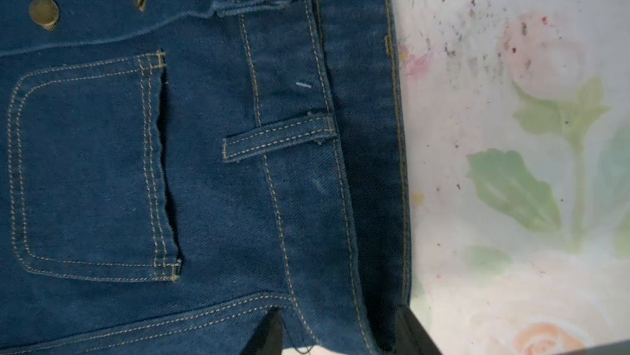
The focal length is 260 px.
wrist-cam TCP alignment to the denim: 9 cm left and 2 cm up
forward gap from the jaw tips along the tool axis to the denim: 7 cm
